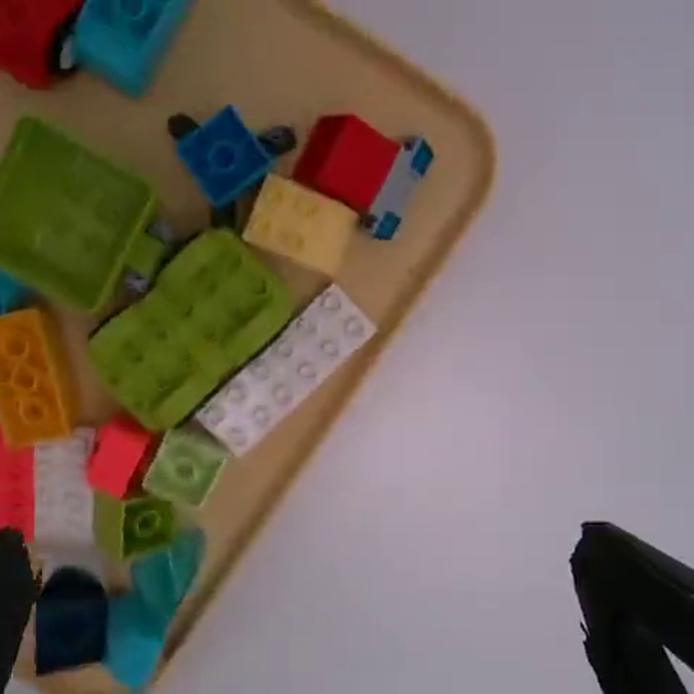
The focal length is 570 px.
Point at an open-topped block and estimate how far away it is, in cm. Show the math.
Position in the image: (61, 214)
Endpoints: (32, 287), (106, 161)
Apparent size = √((106 − 32)² + (287 − 161)²) = 146 px
Real size ≈ 6.2 cm
Distance from the camera = focal length × real size / apparent size = 570 × 6.2 / 146 = 24.2 cm
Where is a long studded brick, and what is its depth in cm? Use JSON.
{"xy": [282, 369], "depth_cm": 28.1}
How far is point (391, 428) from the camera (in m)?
0.298
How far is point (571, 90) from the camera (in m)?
0.269
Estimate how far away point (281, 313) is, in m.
0.261
